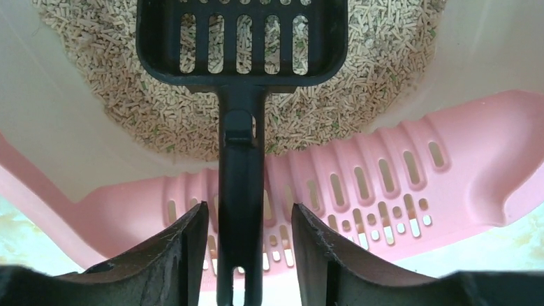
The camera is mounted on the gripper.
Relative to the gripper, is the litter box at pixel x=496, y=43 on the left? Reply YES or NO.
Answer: NO
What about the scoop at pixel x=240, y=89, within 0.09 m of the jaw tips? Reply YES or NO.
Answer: YES
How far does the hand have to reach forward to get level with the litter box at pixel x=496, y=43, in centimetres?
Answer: 10.6 cm
